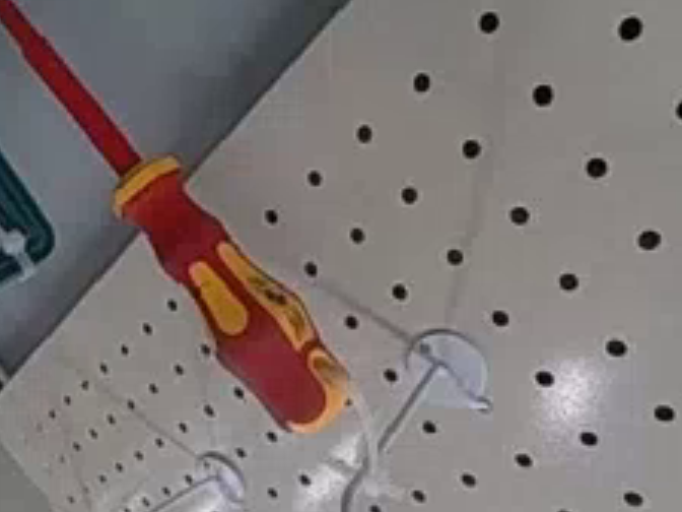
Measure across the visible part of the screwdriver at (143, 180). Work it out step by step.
Actual span ≈ 2.5 cm
Edges: (113, 208), (172, 155)
Span in pixels = √((172 − 113)² + (208 − 155)²) = 79 px
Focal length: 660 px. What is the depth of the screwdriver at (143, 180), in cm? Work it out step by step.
Depth = focal length × actual span / span in pixels = 660 × 2.5 / 79 = 20.9 cm
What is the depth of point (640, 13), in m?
0.188
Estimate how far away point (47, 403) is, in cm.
46.9
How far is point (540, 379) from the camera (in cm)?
25.5
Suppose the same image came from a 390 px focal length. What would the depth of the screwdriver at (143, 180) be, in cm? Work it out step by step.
Depth = focal length × actual span / span in pixels = 390 × 2.5 / 79 = 12.3 cm
